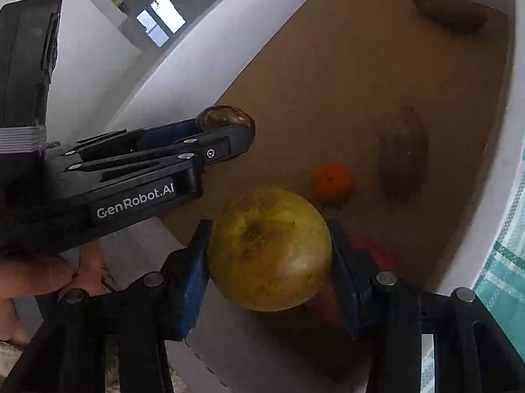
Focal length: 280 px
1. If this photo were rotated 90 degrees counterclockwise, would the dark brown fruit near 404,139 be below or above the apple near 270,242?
Above
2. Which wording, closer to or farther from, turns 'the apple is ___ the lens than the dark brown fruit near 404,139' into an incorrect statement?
Farther from
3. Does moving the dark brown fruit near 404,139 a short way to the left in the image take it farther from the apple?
No
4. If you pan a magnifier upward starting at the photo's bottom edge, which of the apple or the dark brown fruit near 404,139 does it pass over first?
The apple
